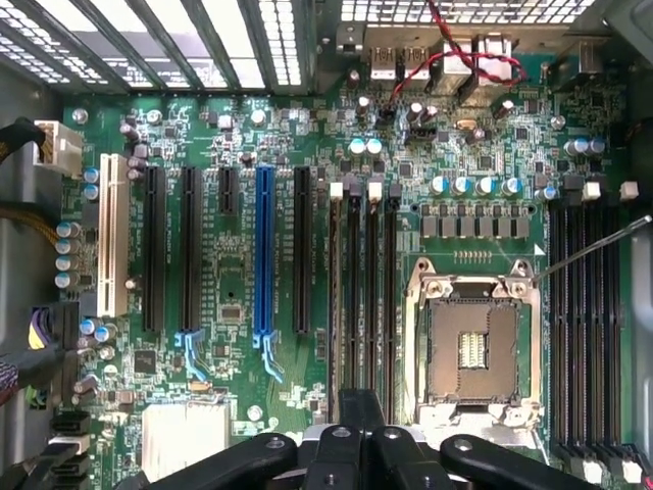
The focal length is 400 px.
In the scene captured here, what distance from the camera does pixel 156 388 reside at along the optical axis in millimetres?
223

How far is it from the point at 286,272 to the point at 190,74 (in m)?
0.115

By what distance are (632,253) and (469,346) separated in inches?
4.24

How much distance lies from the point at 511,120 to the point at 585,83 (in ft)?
0.139

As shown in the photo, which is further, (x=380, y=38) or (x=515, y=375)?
(x=515, y=375)

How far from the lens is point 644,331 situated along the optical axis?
0.721 ft

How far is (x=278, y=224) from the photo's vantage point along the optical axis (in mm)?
226

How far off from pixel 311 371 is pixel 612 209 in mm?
190

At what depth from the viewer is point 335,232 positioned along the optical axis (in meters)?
0.219

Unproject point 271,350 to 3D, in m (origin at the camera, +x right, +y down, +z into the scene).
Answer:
(-0.029, 0.054, 0.217)

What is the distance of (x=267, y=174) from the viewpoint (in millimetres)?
218

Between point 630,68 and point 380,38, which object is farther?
point 630,68

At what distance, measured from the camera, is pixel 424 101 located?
228 millimetres

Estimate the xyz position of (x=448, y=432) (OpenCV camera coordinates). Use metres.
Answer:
(0.067, 0.100, 0.218)

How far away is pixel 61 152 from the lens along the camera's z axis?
206 mm

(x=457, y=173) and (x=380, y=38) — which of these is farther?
(x=457, y=173)

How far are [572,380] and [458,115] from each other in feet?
0.532

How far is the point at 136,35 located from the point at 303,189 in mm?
103

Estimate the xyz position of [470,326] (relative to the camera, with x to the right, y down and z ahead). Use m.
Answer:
(0.081, 0.043, 0.224)

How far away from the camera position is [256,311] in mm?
218

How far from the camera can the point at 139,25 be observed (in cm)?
16.2
